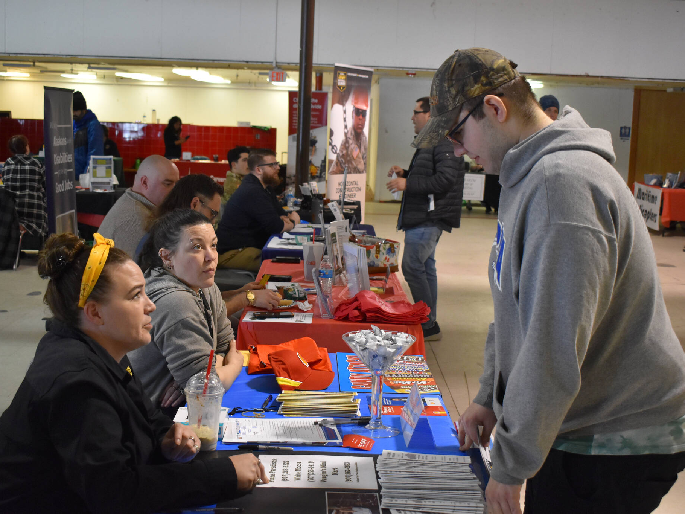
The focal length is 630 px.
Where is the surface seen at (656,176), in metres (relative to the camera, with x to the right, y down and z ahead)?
(4.98, -1.27, 9.84)

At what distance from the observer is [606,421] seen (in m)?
1.17

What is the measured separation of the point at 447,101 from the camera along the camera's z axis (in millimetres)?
1268

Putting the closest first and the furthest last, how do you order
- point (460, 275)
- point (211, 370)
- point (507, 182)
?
point (507, 182)
point (211, 370)
point (460, 275)

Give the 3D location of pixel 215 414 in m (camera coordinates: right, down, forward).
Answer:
(-0.32, 0.40, 1.60)

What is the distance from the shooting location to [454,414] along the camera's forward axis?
3.38m

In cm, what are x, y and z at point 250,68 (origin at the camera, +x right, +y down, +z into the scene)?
(-161, -330, 1108)

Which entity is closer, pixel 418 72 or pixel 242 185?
pixel 242 185

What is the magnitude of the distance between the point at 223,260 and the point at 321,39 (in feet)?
21.8

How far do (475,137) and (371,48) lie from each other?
9621 millimetres

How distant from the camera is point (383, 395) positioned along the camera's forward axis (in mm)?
1961

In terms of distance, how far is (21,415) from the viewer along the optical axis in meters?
1.29

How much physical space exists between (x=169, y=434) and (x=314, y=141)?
773 cm

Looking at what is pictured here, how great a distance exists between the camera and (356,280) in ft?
9.72

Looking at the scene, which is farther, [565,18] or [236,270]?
[565,18]

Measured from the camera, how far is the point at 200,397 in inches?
62.6

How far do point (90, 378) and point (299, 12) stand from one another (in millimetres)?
9782

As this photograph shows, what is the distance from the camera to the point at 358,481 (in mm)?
1442

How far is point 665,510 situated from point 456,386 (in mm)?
1450

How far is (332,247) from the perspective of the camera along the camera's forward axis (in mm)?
3143

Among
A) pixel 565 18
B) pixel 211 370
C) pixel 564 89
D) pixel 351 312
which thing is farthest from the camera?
pixel 564 89

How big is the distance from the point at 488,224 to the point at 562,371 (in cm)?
1044

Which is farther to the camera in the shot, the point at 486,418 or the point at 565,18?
the point at 565,18
